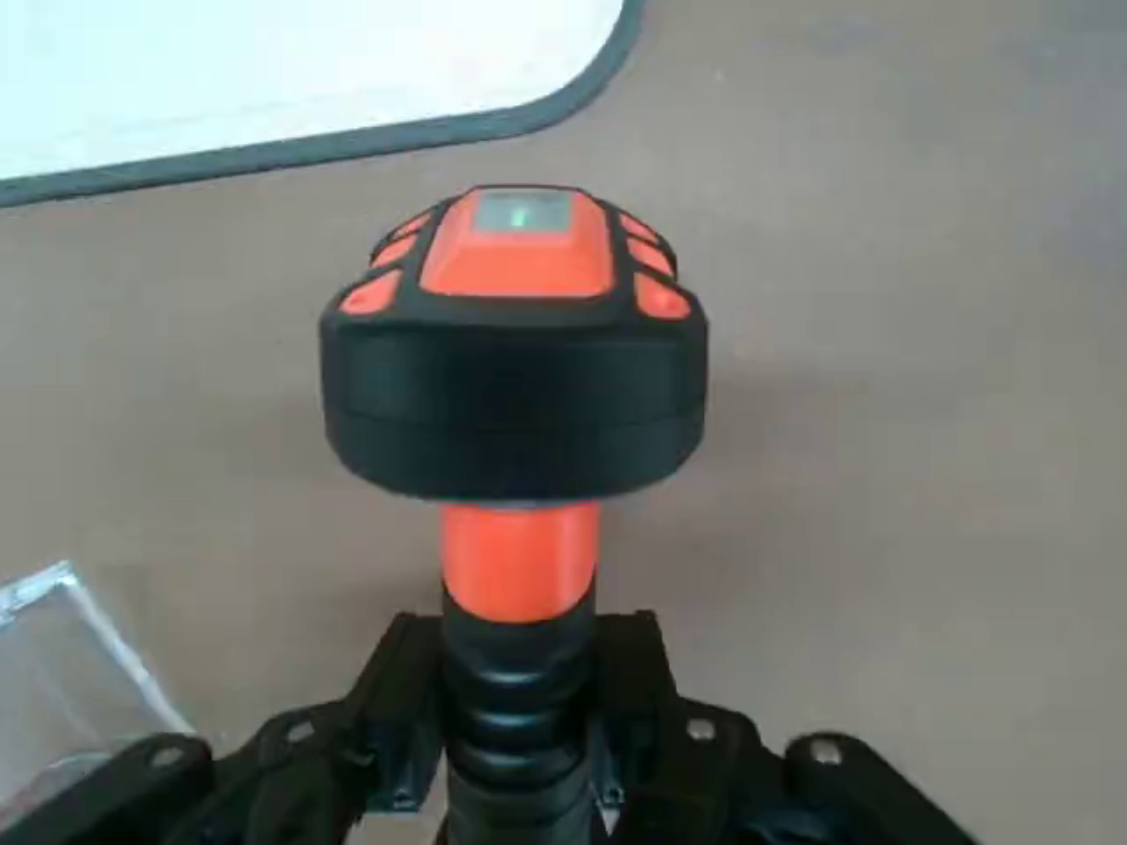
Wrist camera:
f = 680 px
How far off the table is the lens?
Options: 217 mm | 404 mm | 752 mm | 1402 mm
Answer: 217 mm
